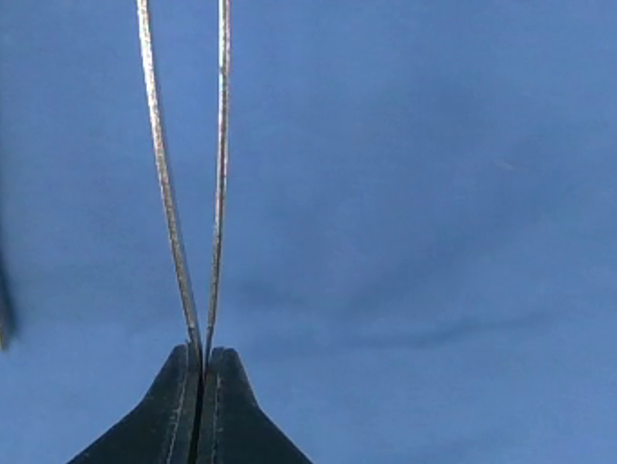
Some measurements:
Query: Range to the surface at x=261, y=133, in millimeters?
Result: about 158 mm
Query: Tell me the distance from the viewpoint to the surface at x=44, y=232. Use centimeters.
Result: about 16.7 cm
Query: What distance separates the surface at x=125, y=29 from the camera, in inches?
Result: about 5.9 in
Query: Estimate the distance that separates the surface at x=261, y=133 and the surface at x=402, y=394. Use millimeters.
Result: about 77 mm
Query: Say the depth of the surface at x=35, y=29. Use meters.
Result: about 0.149 m
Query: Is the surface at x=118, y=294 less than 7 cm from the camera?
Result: nope
